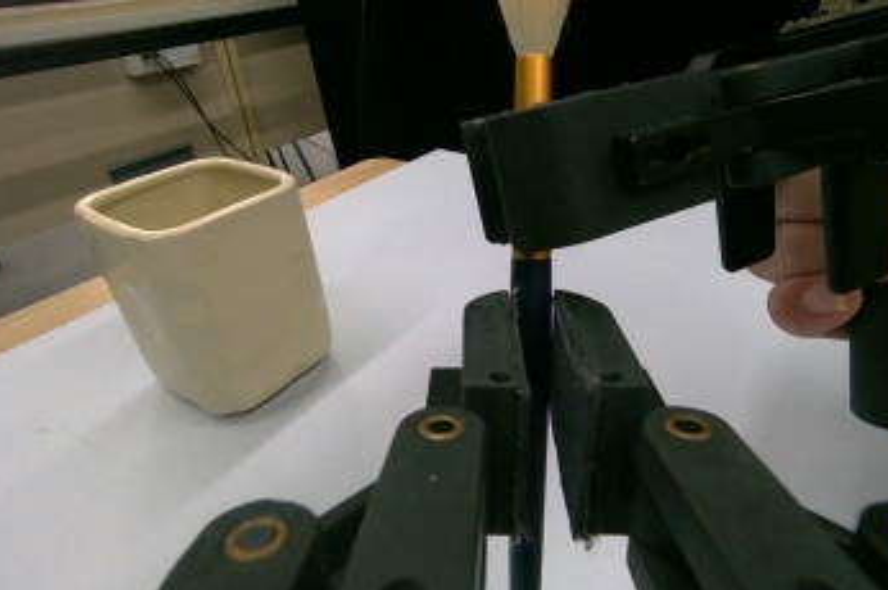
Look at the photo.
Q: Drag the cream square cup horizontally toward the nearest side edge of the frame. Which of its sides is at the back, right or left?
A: Right
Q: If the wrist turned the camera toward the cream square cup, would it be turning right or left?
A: Left
